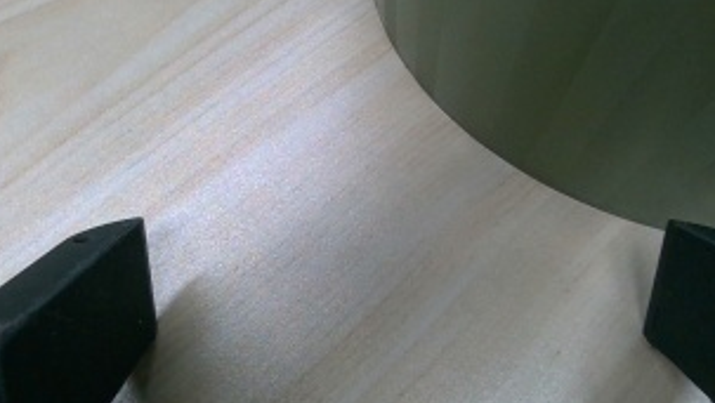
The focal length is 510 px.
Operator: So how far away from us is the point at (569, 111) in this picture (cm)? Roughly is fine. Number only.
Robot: 9
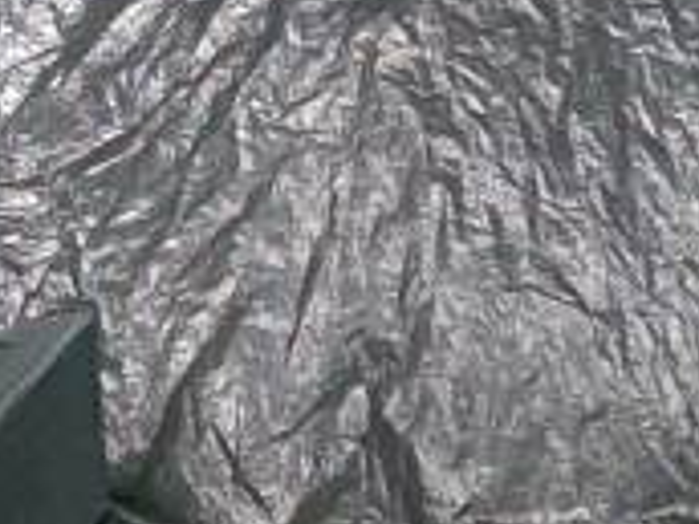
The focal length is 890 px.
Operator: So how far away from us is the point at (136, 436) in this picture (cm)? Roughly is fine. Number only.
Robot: 11
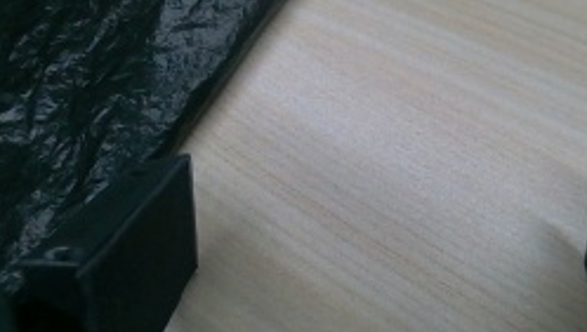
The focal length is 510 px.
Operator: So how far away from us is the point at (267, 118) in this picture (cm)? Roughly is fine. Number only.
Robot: 13
